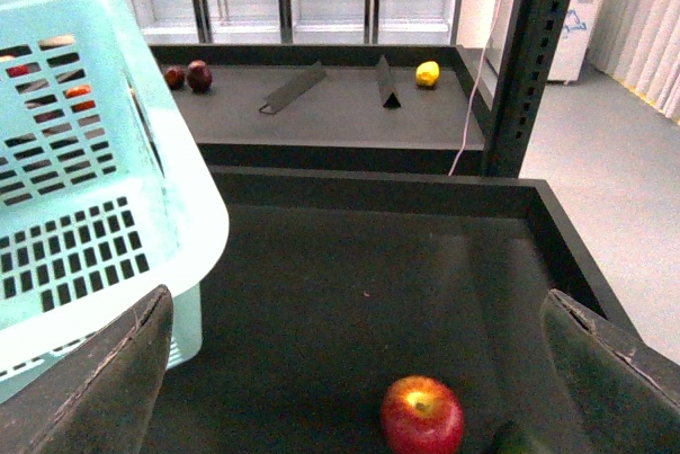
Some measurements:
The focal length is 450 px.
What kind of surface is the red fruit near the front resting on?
It's on a flat black surface with a raised edge, like a shelf or tray.
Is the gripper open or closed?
It's open.
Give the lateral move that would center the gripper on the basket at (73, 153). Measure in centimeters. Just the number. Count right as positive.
-24
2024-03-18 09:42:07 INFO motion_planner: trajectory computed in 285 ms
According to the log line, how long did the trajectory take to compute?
285 ms
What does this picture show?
A gripper's two jaws reach over a black tray holding a shiny red fruit, with a pale green plastic basket on the left and another tray with a few items behind it.
